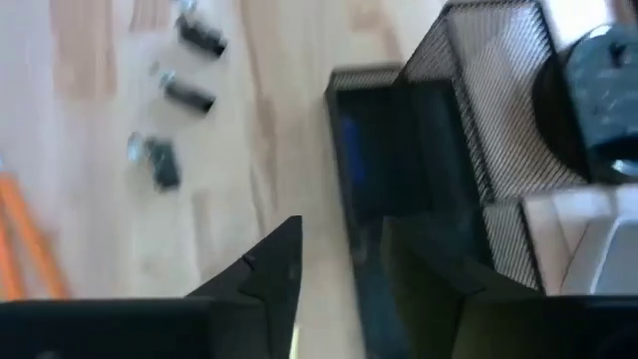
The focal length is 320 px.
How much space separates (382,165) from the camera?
0.239m

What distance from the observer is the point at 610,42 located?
247 mm

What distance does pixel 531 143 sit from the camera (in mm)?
260

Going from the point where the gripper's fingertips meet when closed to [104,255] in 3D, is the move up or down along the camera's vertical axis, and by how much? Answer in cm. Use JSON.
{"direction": "down", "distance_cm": 3.3}

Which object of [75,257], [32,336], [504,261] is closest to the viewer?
[32,336]

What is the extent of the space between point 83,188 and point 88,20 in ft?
0.417

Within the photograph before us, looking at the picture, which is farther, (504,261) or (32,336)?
(504,261)

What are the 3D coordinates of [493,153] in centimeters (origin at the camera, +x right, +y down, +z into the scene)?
(14.0, -1.9, 25.5)

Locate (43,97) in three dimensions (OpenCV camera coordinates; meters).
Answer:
(-0.193, -0.056, 0.226)

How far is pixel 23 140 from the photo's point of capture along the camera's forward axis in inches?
8.64

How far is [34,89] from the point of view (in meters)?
0.226

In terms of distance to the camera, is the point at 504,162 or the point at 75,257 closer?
the point at 75,257

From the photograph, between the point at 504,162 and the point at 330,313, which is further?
the point at 504,162

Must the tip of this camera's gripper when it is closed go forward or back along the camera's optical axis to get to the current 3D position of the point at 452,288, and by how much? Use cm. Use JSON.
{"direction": "back", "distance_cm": 4.4}

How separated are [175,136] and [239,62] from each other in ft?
0.239

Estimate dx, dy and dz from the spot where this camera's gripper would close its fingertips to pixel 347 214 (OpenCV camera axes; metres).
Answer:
(0.011, 0.009, 0.122)

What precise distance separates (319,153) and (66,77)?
189 millimetres

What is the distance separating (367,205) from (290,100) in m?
0.096

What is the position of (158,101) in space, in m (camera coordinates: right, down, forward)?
(-0.115, -0.054, 0.233)

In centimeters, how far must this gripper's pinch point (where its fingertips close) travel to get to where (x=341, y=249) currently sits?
12.2

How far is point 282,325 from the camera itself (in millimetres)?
71

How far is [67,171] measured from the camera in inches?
8.58

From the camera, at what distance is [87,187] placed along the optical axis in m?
0.217

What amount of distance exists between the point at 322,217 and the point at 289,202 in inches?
1.00

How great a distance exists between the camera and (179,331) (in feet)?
0.111

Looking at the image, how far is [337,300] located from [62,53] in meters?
0.264

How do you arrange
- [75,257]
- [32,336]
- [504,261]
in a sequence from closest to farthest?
[32,336]
[75,257]
[504,261]
